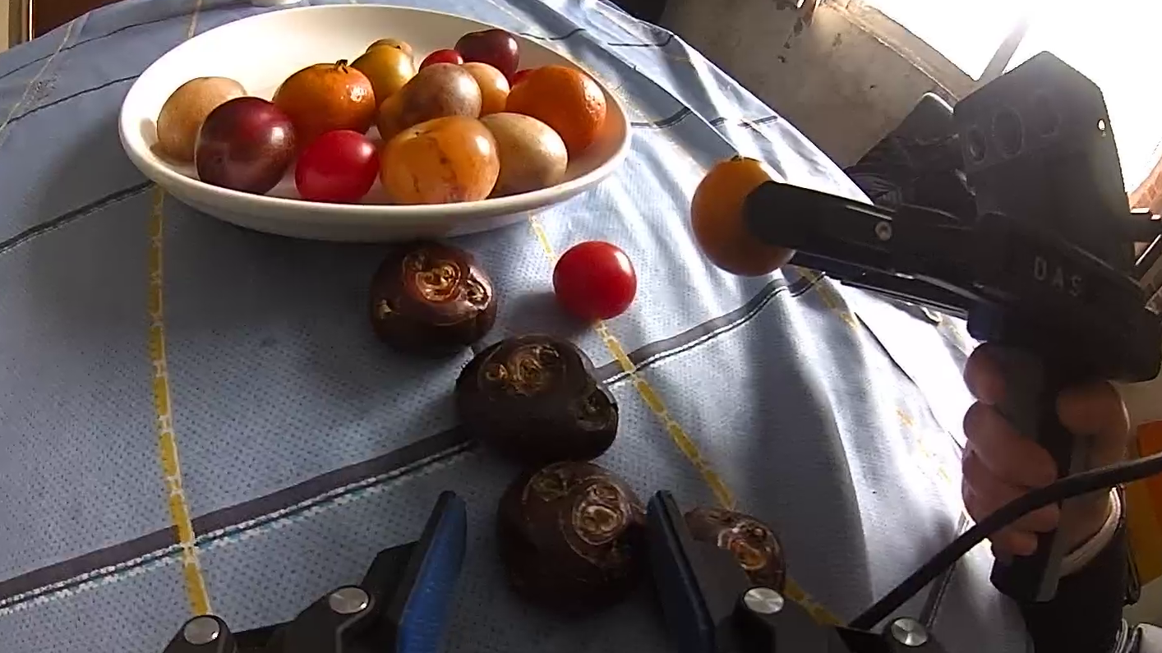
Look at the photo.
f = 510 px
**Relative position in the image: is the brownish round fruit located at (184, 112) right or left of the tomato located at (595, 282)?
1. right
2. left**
2

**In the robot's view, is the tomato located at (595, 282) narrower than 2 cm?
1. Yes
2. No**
2

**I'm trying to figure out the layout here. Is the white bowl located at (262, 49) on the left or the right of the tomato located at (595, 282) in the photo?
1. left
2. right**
1

